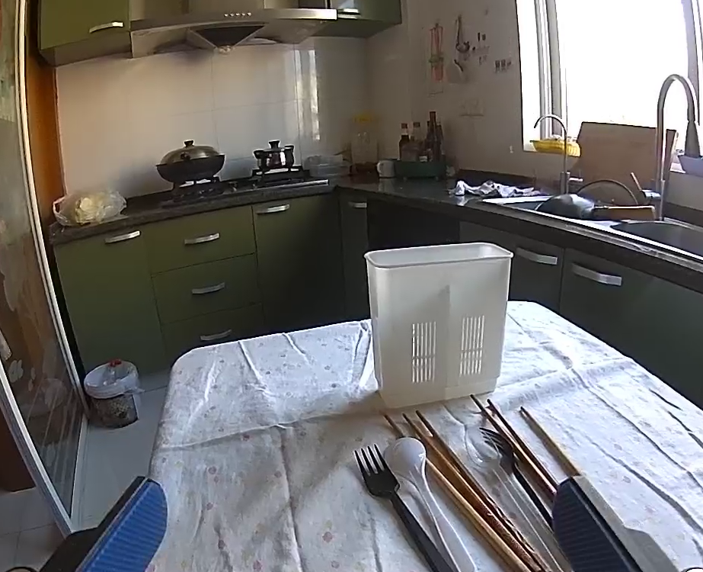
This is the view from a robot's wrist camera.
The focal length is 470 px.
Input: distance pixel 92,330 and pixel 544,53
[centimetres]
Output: 223.8
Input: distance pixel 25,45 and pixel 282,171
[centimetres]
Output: 138.8
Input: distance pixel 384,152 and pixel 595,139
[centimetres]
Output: 136.5
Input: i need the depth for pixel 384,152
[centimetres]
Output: 260.7
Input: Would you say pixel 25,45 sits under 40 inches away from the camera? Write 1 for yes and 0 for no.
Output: 0
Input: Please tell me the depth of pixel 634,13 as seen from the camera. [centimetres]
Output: 124.0
